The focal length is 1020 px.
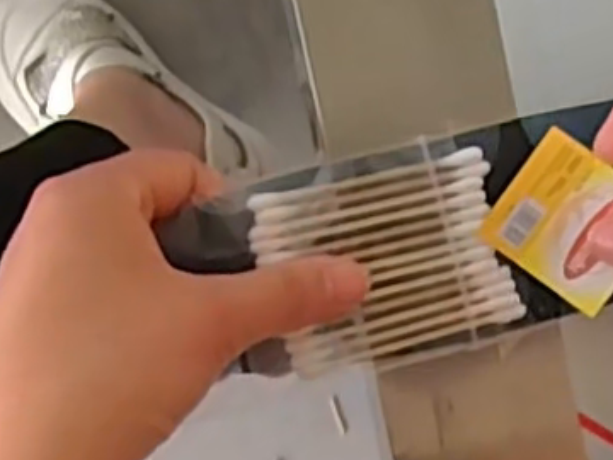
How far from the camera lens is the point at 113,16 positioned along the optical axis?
2.268ft

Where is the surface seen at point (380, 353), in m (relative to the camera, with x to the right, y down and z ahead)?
(0.022, 0.037, 0.305)

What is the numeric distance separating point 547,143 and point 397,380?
0.273ft

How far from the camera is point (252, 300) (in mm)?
270

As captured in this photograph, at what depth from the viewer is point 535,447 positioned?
30.9 cm

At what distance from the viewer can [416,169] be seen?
303mm

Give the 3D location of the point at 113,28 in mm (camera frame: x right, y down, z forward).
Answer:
(-127, -133, 685)

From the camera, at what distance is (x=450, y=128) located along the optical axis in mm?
307

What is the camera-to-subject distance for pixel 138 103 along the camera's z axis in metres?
0.60

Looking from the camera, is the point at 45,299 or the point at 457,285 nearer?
the point at 45,299

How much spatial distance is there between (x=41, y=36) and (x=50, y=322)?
0.48 m

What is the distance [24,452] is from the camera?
0.723 ft

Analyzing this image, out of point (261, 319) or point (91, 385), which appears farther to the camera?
point (261, 319)

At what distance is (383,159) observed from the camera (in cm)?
30.5

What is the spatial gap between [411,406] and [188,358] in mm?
84

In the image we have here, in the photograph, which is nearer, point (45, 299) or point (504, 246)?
point (45, 299)

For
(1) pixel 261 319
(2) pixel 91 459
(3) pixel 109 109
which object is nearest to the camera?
(2) pixel 91 459

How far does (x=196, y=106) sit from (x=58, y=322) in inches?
15.87

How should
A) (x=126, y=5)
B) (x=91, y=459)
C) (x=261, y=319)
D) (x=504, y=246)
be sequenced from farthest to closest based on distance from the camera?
(x=126, y=5) → (x=504, y=246) → (x=261, y=319) → (x=91, y=459)

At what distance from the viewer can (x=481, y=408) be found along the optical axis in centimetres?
30.8

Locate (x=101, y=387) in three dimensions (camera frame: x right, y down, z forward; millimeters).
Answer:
(-47, 36, 233)

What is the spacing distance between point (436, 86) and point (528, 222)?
1.94 inches

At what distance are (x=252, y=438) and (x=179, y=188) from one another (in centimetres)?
47.3
